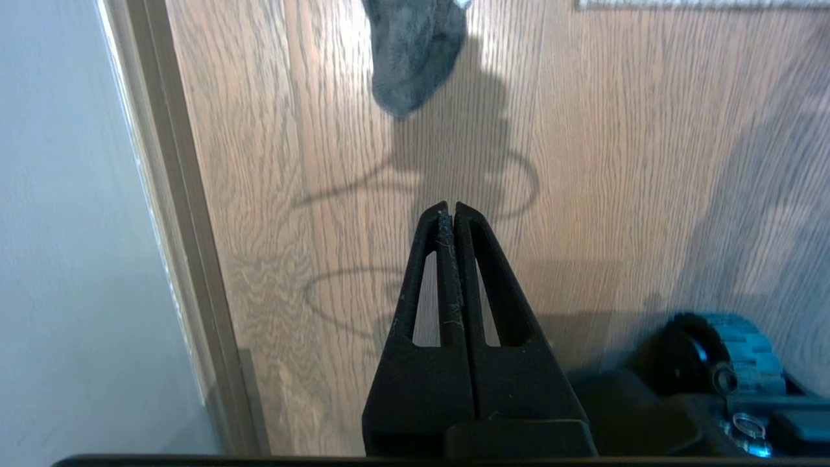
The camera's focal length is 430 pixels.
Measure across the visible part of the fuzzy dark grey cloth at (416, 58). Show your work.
Real size ~ 8.2 cm
Edges: (373, 58), (455, 58)
Size in the image = 455 - 373 = 82 px
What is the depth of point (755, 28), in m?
0.410
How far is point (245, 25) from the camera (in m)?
0.418
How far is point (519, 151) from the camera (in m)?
0.466
